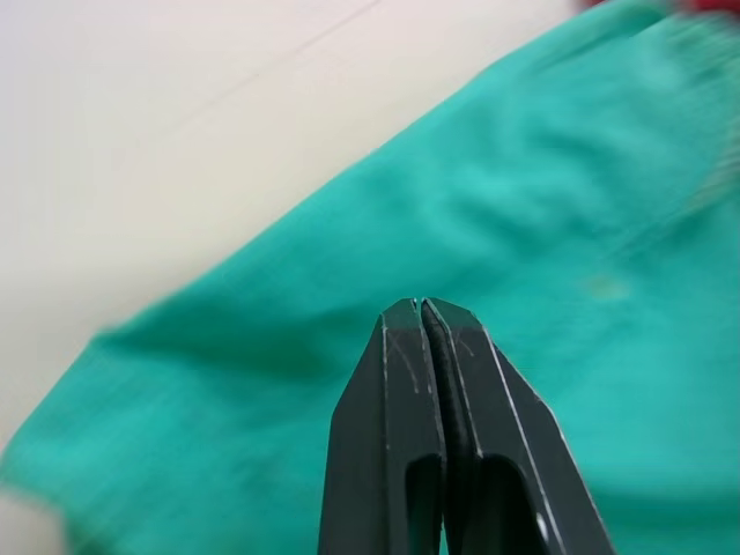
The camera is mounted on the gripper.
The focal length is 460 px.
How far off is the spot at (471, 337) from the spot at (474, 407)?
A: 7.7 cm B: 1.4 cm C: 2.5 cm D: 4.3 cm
B
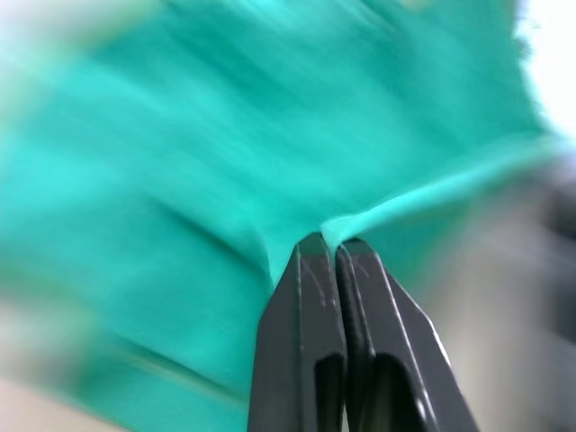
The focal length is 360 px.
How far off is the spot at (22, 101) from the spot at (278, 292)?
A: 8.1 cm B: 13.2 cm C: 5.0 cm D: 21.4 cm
B
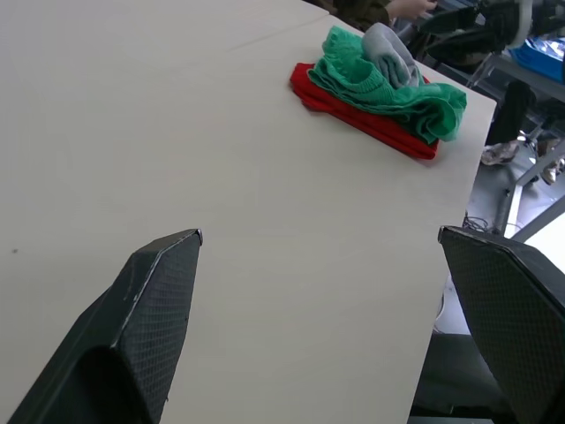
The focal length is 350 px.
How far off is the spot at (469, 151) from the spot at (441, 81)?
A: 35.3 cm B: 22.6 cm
B
